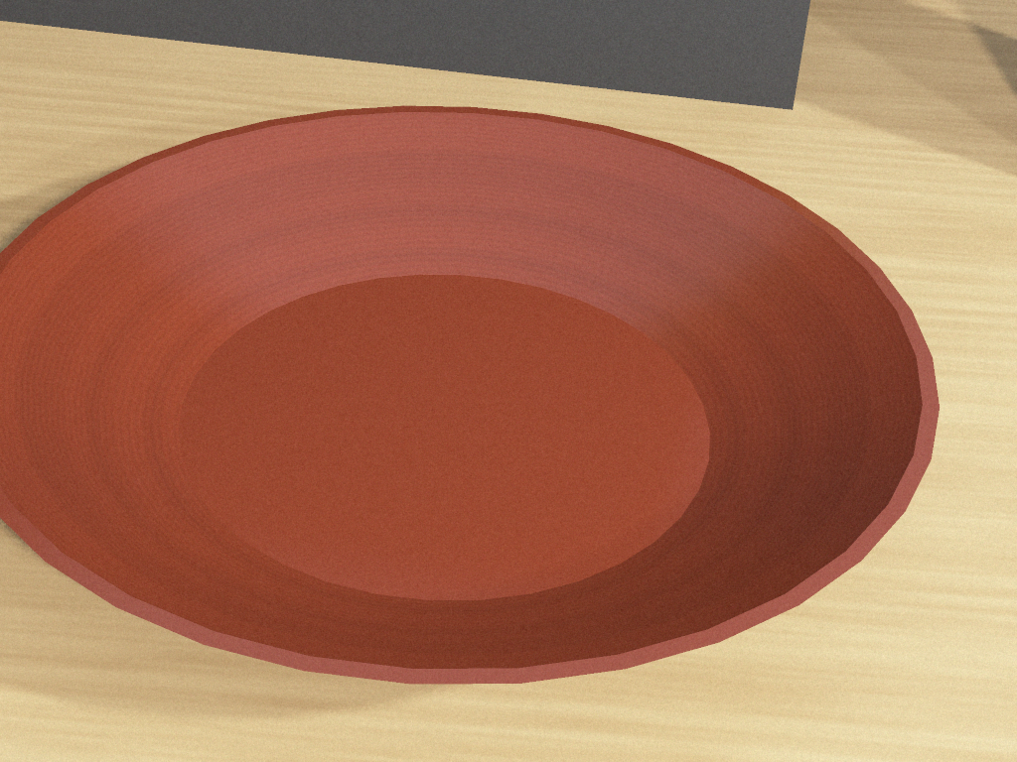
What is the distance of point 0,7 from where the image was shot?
46.1 cm

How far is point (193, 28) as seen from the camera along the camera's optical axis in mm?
455

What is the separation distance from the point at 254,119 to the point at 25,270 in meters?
0.113

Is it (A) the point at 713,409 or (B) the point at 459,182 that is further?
(B) the point at 459,182

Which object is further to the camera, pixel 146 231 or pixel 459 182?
pixel 459 182

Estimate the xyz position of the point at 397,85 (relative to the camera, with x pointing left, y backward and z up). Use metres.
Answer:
(0.029, -0.443, 0.077)

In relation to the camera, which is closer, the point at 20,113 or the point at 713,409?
the point at 713,409

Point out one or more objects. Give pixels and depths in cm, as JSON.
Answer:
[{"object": "plate", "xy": [452, 395], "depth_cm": 32.9}]

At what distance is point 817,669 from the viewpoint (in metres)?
0.280

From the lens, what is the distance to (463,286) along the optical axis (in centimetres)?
36.1

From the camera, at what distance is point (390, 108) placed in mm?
380

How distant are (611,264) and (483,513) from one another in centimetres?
8.2

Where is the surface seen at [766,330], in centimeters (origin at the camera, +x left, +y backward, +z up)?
(-5.1, -33.8, 1.0)

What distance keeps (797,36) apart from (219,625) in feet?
0.811

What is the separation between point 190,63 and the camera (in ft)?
1.470

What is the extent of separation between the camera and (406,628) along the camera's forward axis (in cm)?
26.9

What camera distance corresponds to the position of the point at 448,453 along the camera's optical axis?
12.39 inches

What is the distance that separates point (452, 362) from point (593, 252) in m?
0.046
